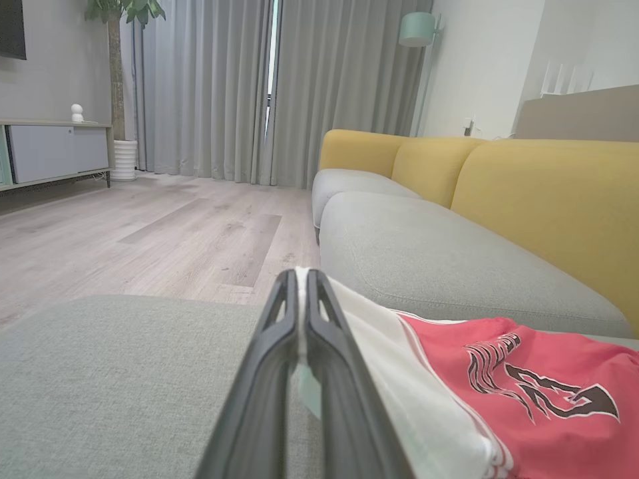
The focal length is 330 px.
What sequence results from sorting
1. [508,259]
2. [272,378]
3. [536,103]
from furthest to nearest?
[536,103]
[508,259]
[272,378]

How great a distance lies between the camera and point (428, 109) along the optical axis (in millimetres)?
3073

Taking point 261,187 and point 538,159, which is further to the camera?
point 261,187

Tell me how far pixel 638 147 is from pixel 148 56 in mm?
3930

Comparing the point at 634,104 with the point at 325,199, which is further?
the point at 325,199

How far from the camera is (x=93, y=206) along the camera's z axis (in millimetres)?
2027

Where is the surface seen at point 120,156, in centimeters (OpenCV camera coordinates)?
(-177.1, -74.2, 280.2)

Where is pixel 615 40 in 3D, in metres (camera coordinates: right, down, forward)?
(1.319, -0.887, 1.476)

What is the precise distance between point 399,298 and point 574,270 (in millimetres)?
562

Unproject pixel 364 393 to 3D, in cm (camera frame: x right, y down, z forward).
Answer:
(0.9, 3.0, 6.3)

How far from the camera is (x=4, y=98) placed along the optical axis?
1.869m

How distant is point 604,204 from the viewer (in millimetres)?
796

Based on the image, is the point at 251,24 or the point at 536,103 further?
the point at 251,24

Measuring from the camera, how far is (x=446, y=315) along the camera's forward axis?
22.98 inches

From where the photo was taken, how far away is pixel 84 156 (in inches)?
87.37

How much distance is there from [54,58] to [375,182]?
2492mm

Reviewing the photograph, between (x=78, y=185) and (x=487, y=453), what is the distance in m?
3.165

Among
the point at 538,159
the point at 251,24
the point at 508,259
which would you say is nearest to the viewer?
the point at 508,259

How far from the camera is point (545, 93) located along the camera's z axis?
1.616m

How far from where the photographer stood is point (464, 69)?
2.419 metres

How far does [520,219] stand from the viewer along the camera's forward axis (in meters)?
1.103

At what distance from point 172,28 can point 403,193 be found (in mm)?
3069

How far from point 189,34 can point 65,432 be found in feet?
12.921
